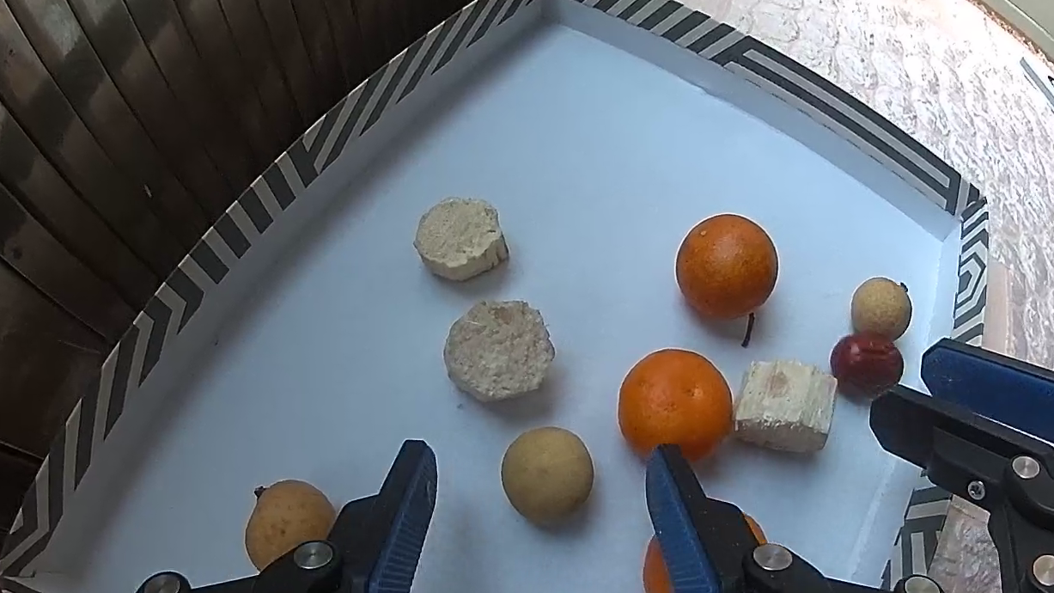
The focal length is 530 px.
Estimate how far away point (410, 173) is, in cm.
18.8
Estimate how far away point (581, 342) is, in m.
0.164
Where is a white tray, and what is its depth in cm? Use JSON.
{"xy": [632, 140], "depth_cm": 19.9}
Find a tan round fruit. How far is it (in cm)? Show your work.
Position in the image: (548, 475)
Edges: (513, 508), (581, 440)
Size in pixels = √((581 − 513)² + (508 − 440)²) = 96 px
True size ≈ 2.5 cm
Distance from the camera = focal length × true size ÷ size in pixels = 530 × 2.5 ÷ 96 = 13.8 cm
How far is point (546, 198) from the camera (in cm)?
18.5
